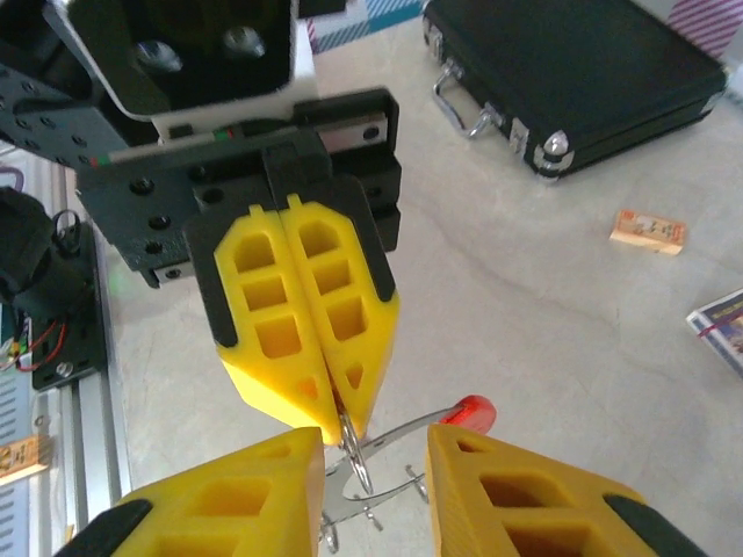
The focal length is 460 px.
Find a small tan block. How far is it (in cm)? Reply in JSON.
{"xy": [648, 230], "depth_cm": 42.5}
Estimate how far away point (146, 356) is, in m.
0.445
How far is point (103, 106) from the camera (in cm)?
19.2
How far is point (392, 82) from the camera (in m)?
0.599
